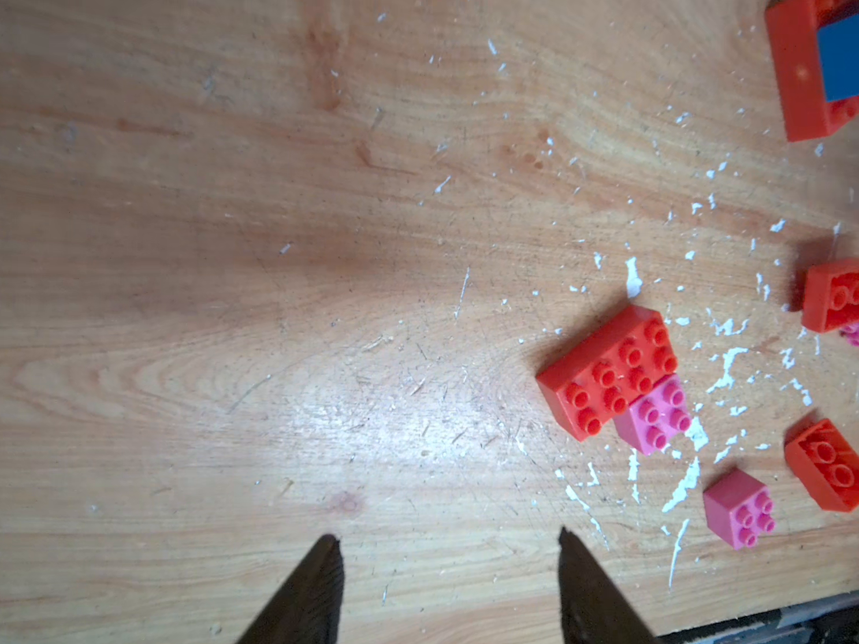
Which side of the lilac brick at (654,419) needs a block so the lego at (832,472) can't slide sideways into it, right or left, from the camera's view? right
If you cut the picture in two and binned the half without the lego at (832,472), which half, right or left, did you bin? left
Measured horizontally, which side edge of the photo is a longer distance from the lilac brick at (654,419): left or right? left
